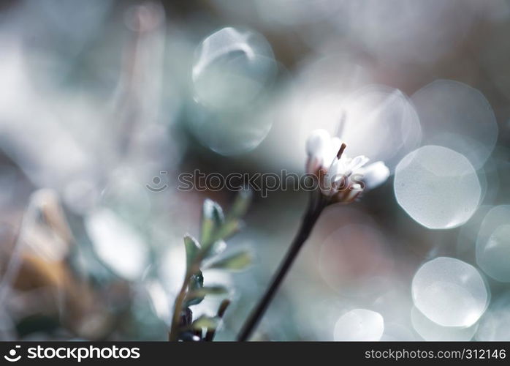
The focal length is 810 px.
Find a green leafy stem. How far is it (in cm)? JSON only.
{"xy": [208, 260], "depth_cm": 7.9}
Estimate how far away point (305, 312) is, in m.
0.113
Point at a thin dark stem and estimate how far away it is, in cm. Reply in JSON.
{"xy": [284, 264], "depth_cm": 7.8}
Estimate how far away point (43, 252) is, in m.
0.099
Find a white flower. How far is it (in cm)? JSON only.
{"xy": [341, 167], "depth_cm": 7.9}
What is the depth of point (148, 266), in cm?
10.3
